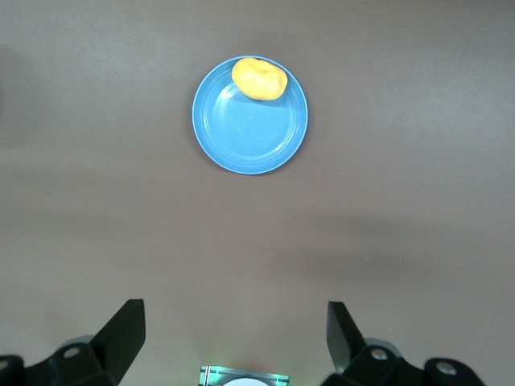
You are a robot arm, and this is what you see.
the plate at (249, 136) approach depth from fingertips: 41.3 cm
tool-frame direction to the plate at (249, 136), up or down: up
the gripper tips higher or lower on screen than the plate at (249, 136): lower
